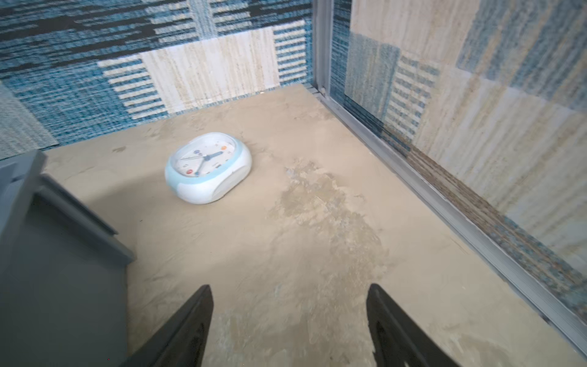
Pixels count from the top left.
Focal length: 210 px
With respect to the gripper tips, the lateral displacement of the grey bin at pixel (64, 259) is 6 inches to the left.
